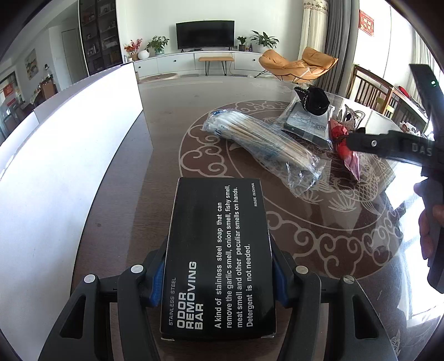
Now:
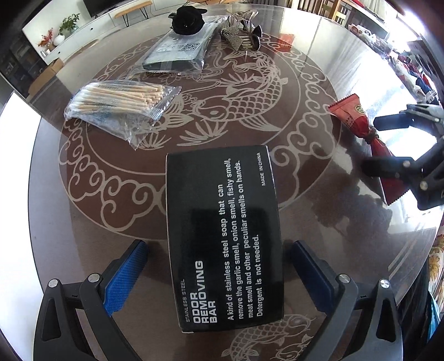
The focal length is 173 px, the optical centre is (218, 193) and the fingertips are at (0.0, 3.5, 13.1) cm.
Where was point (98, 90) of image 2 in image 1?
[253, 124]
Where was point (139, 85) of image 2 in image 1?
[294, 142]
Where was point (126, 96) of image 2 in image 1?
[289, 147]
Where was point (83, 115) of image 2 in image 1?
[239, 138]
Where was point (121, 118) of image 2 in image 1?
[281, 163]
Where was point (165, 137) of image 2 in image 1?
[318, 197]
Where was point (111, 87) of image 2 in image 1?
[268, 129]
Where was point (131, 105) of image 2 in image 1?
[298, 159]
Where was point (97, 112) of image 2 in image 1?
[259, 146]
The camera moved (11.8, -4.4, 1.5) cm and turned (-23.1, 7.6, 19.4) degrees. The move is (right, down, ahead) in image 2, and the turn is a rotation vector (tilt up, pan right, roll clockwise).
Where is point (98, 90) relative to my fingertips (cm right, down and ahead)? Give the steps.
Same point in image 1: (253, 124)
Lens distortion: too large to triangulate
Depth: about 14.1 cm
Right of the camera: about -14.3 cm
Down from the camera: about -12.3 cm
From the fingertips = (right, down, depth) - fingertips = (-14.3, -12.3, 14.1) - (0.0, 3.5, 13.1) = (-14.3, -15.8, 1.0) cm
Between the fingers? no
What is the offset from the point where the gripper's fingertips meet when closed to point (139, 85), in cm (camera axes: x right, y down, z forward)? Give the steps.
Same point in image 1: (294, 142)
Lens distortion: too large to triangulate
Depth: about 14.6 cm
Right of the camera: about -8.5 cm
Down from the camera: about -11.7 cm
From the fingertips = (right, down, depth) - fingertips = (-8.5, -11.7, 14.6) - (0.0, 3.5, 13.1) = (-8.5, -15.2, 1.5) cm
Between the fingers? no
